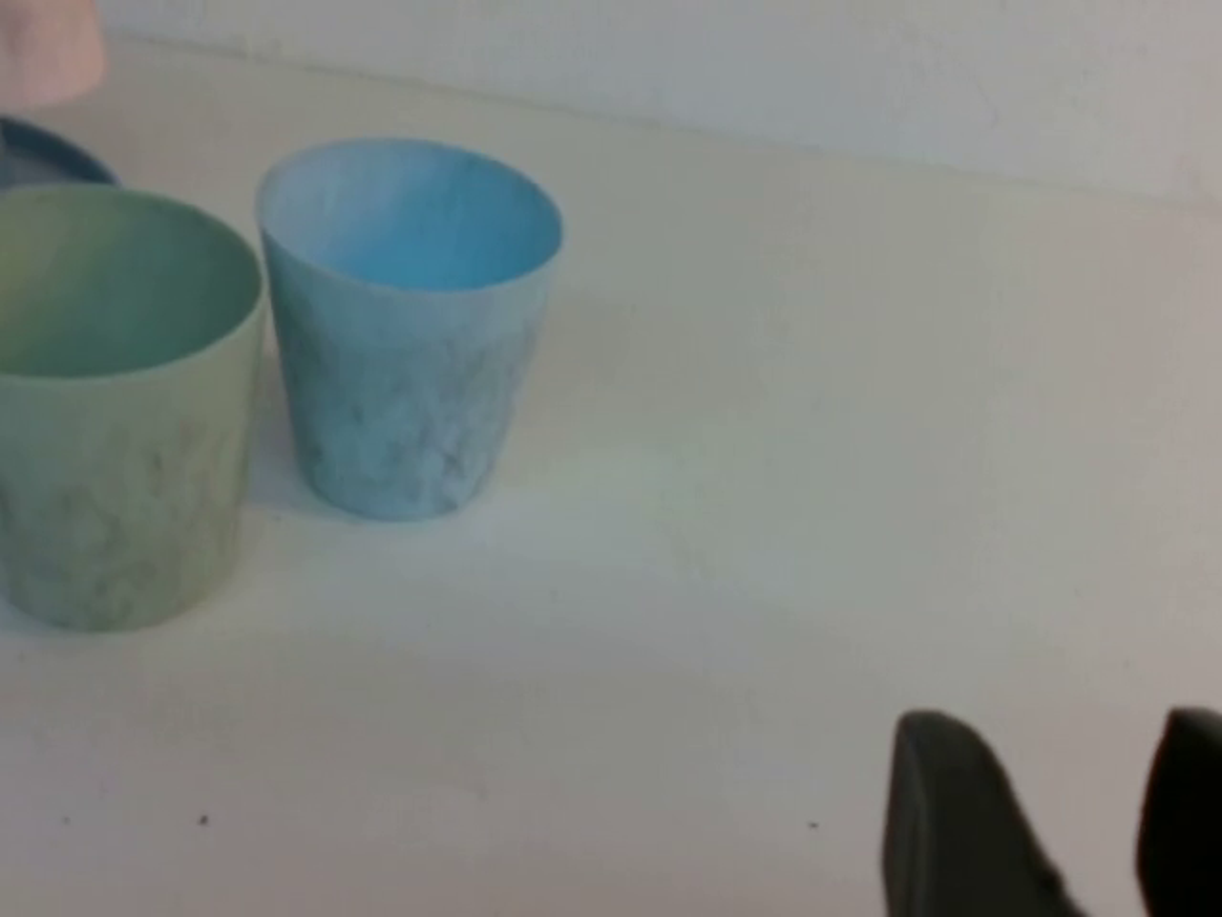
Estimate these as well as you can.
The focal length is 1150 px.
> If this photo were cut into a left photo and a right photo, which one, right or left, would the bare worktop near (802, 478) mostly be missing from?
left
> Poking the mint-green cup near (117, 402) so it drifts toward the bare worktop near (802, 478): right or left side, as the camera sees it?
left
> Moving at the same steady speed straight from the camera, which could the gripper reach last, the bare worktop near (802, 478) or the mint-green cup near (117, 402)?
the bare worktop
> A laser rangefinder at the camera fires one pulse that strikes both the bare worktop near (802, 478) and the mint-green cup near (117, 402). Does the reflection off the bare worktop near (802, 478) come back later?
yes
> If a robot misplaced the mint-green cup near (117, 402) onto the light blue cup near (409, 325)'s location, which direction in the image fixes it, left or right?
left
